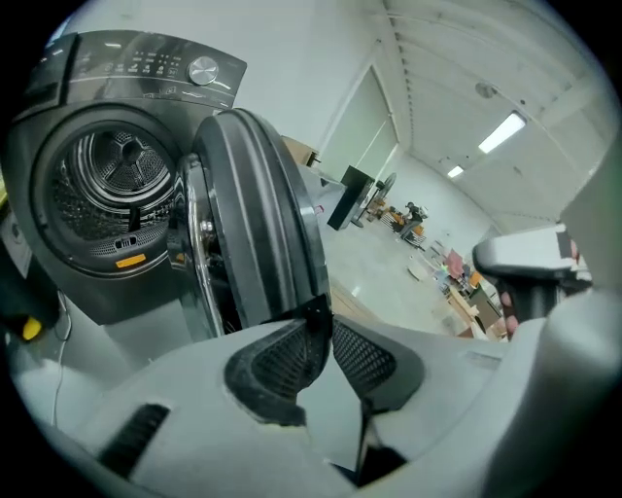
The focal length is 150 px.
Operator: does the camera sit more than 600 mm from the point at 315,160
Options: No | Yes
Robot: Yes
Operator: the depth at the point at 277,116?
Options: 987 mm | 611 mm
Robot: 987 mm
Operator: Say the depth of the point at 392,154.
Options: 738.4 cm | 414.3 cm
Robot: 414.3 cm
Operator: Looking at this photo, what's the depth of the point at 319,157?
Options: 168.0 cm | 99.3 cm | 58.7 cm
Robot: 168.0 cm
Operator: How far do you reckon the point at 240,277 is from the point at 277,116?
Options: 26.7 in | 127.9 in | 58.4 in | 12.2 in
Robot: 58.4 in
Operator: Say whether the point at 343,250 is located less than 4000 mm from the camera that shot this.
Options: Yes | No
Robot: Yes
